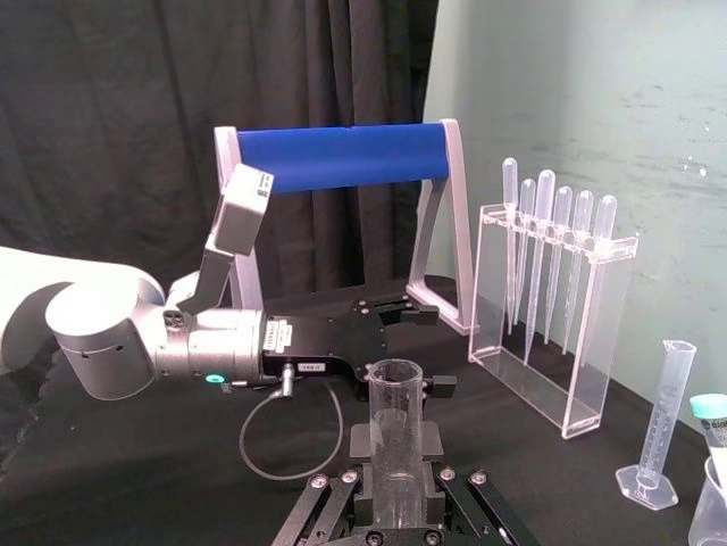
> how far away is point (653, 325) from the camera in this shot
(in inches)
29.2 in
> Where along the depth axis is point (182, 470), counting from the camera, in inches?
15.5 in
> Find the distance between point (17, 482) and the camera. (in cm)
38.5 cm
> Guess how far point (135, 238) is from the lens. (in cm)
113.7 cm
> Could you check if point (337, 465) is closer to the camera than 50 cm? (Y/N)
Y
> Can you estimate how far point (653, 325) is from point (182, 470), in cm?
73.6 cm
